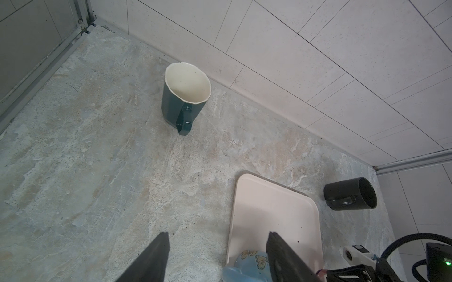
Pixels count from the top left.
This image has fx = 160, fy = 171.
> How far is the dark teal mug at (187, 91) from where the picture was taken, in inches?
Approximately 13.4 in.
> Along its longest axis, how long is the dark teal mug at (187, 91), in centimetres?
Approximately 11.7 cm.
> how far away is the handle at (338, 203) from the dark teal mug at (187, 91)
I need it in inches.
Approximately 19.4 in.
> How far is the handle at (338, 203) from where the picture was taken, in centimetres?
Approximately 44.4 cm.
